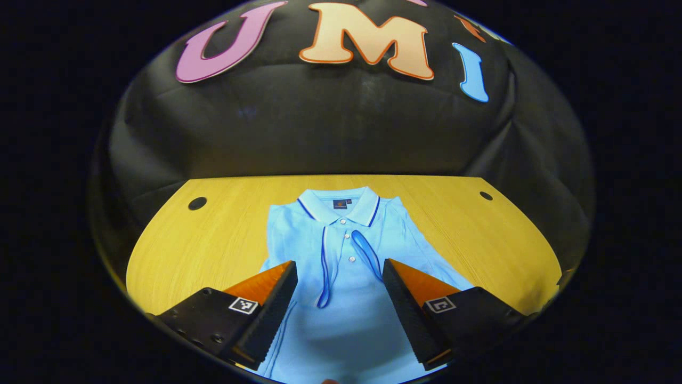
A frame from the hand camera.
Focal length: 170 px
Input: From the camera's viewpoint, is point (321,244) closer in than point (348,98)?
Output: Yes
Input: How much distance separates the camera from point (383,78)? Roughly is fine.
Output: Around 295 mm
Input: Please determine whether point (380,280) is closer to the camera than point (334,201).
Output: Yes
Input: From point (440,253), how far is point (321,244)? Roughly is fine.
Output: Around 190 mm
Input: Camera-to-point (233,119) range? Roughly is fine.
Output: Around 309 mm
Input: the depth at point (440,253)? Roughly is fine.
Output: Around 225 mm
